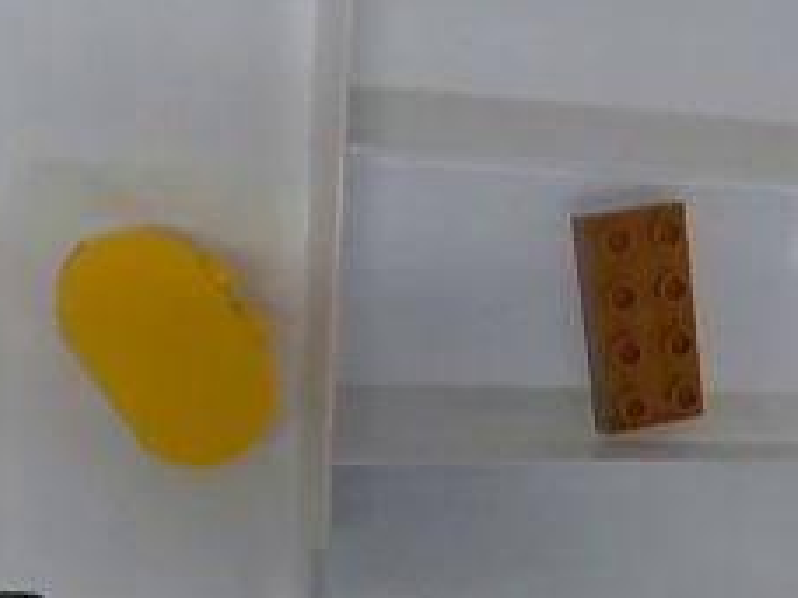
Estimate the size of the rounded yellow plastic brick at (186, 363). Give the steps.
True size ≈ 6.2 cm
Edge pixels: (101, 239), (246, 449)
Apparent size = sqrt((246 - 101)^2 + (449 - 239)^2) = 255 px
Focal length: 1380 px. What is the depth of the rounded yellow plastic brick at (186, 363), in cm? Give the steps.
Depth = focal length * true size / apparent size = 1380 * 6.2 / 255 = 33.6 cm
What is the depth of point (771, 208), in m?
0.412
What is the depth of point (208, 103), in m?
0.358
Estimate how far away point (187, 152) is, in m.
0.359
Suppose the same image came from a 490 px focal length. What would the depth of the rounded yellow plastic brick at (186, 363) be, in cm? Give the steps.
Depth = focal length * true size / apparent size = 490 * 6.2 / 255 = 11.9 cm
